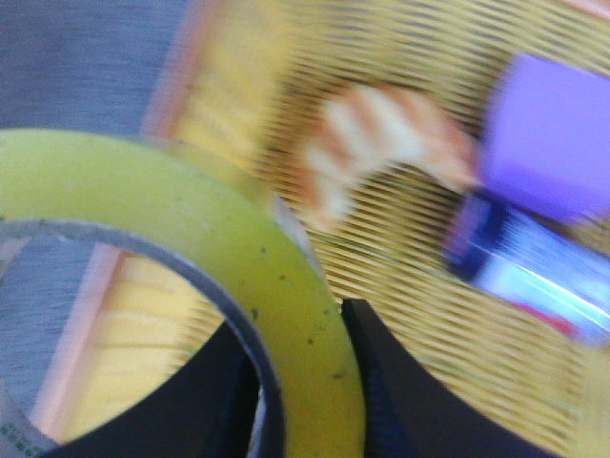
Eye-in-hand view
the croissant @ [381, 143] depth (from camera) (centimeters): 26
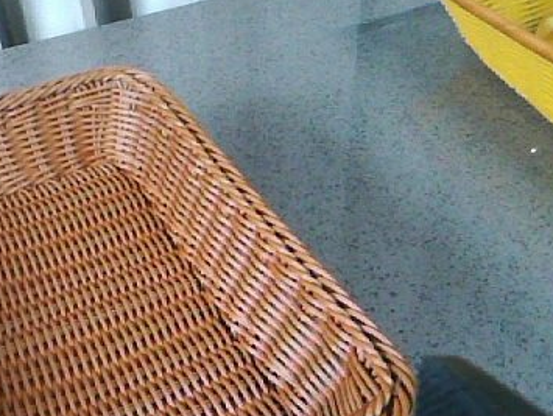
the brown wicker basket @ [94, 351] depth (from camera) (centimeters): 40
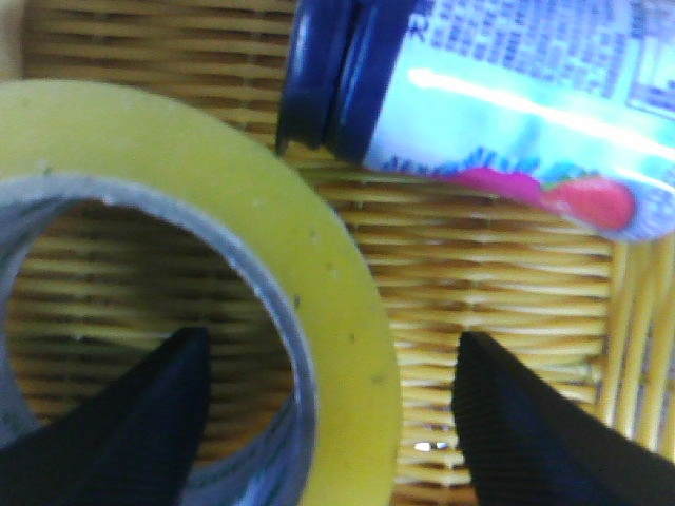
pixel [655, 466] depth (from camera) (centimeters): 7
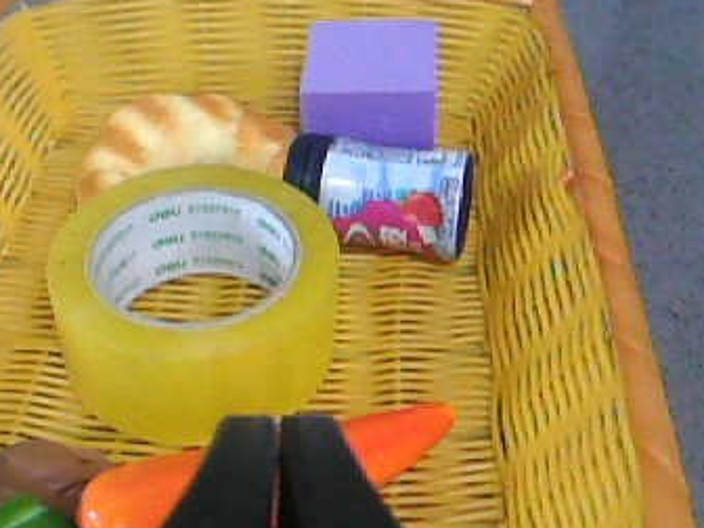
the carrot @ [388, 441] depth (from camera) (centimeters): 35
